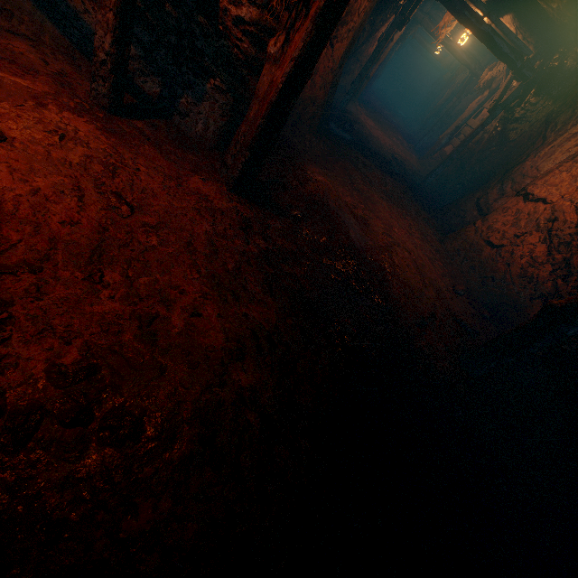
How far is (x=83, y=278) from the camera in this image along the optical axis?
79.7 inches

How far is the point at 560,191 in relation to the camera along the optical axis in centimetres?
552

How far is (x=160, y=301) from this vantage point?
221cm

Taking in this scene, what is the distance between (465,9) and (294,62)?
30.8ft

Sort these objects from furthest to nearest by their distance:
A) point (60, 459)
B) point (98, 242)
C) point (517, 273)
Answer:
point (517, 273), point (98, 242), point (60, 459)

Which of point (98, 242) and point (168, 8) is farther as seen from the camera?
point (168, 8)

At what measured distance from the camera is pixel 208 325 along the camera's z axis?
216 centimetres

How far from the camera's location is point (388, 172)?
27.3ft

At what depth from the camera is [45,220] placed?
2.07 metres

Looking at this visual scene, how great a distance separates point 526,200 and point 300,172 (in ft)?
16.2

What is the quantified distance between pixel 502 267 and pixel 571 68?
597cm

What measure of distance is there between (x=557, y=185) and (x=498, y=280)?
83.2 inches

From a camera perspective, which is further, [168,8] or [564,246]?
[564,246]

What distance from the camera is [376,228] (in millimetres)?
5281

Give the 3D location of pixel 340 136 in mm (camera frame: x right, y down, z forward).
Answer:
(1487, -4435, 8422)

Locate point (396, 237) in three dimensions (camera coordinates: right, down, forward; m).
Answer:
(2.03, -0.97, 5.43)

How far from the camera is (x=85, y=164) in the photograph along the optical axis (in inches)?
98.4

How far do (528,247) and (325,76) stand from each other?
515 centimetres

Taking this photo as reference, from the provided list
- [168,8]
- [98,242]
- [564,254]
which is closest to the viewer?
[98,242]

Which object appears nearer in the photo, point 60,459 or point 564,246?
point 60,459

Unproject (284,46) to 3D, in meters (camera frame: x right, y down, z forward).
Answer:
(-0.04, -2.15, 2.56)

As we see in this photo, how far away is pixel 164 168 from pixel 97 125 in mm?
679

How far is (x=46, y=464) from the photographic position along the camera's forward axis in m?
1.39
